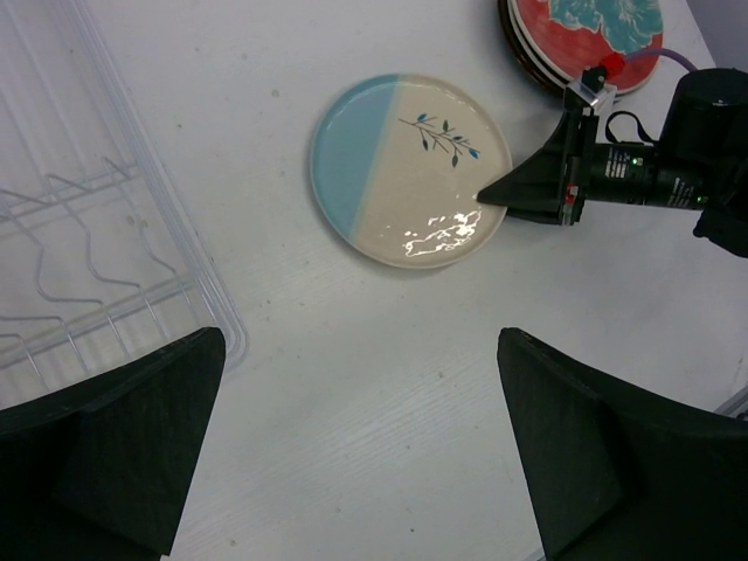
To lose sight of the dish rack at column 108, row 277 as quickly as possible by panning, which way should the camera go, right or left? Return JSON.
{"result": "right"}
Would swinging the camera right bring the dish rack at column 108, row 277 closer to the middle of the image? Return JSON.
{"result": "no"}
